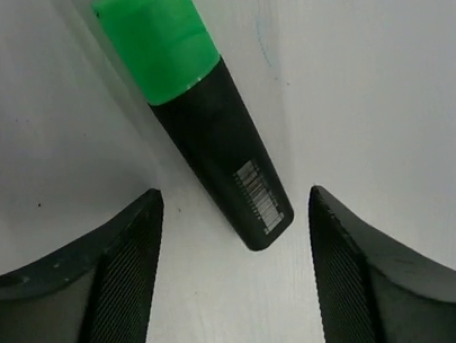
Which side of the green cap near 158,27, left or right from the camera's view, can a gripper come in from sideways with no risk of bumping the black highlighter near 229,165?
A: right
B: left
B: left

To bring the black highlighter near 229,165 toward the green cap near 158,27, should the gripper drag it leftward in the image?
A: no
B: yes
B: yes

